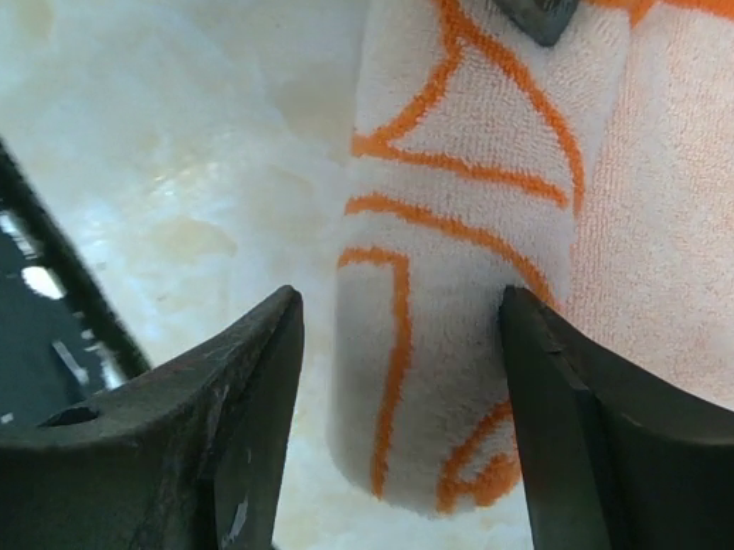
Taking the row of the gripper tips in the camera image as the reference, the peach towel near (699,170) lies above it.
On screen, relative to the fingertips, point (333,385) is lower.
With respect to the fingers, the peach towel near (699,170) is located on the right.
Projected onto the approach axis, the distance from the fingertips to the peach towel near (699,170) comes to 2.0 inches.
